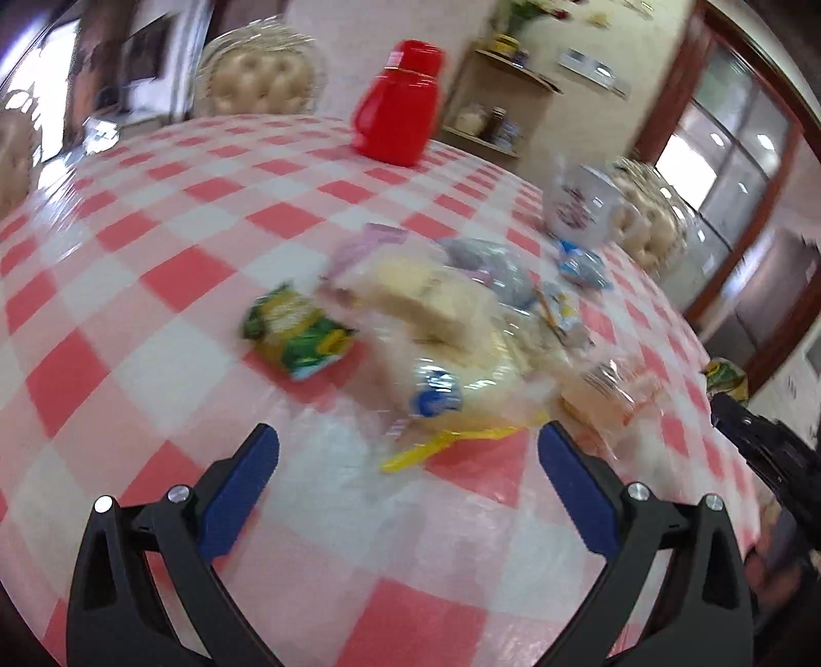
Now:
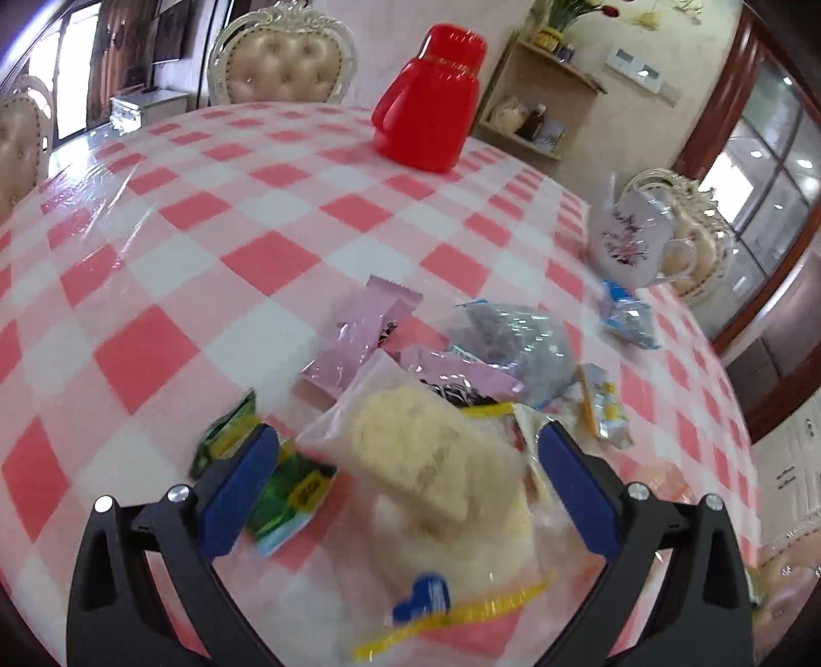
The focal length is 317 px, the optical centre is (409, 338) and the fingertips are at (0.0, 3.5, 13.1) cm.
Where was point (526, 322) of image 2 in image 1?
[488, 250]
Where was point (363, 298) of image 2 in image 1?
[362, 233]
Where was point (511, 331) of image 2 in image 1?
[475, 255]
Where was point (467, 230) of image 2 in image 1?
[437, 206]
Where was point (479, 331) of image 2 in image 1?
[452, 258]
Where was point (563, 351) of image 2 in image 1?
[523, 278]
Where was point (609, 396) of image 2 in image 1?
[564, 302]
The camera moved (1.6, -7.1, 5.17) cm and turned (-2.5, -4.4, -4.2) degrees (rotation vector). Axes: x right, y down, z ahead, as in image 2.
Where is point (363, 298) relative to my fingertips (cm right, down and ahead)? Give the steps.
In image 1: (362, 233)
Lens distortion: too large to triangulate
Estimated depth ≈ 18.8 cm
Right of the camera = (x - centre x) × depth / focal length = (363 - 409) × 18.8 / 317 = -2.7 cm
Down from the camera = (y - centre y) × depth / focal length = (298 - 338) × 18.8 / 317 = -2.4 cm
Offset = (right, down, depth) - fingertips = (-2.7, -2.4, 18.8) - (0.0, 3.5, 13.1) = (-2.7, -5.9, 5.7) cm
Between the fingers? no
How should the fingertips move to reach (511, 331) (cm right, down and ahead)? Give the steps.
In image 1: (475, 255)
Lens distortion: small
Without the rotation = (475, 255) rotated by (2.5, 4.4, 4.2) degrees = (509, 244)
Disparity in y = 244 - 331 = -87 px
Pixels from centre = 244 - 338 = -94 px
Depth = (focal length × move down - pixels from centre × move ahead) / disparity = (317 × (-7.1) - (-94) × 5.17) / (-87) = (-2250.7 - (-485.98)) / (-87) = -1764.72 / (-87) = 20.3 cm
Right of the camera ≈ 6.8 cm
Down from the camera ≈ -0.4 cm
Offset = (right, down, depth) - fingertips = (6.8, -0.4, 20.3) - (0.0, 3.5, 13.1) = (6.8, -3.9, 7.2) cm
Between the fingers? no
